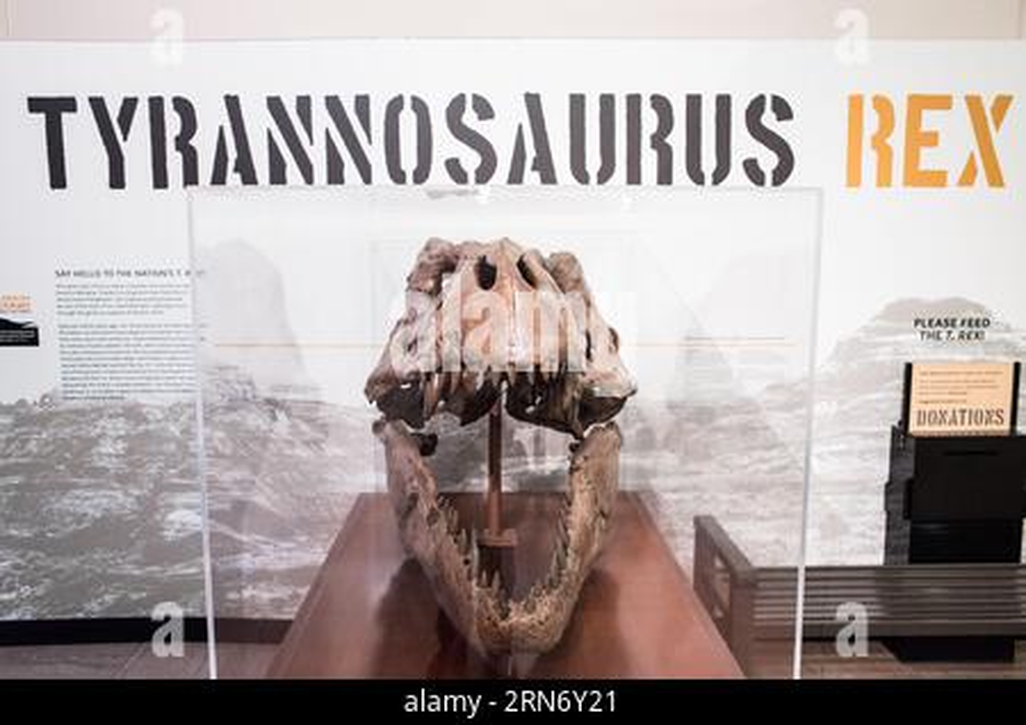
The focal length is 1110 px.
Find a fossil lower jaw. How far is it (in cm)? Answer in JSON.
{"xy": [461, 550], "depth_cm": 262.3}
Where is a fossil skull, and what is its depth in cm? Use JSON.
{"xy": [539, 381], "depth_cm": 273.9}
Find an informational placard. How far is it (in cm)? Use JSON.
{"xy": [963, 397], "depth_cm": 343.4}
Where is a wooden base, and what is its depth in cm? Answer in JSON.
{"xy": [425, 644], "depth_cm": 273.3}
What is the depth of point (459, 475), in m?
3.133
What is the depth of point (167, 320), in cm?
341.7
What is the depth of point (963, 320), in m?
3.429
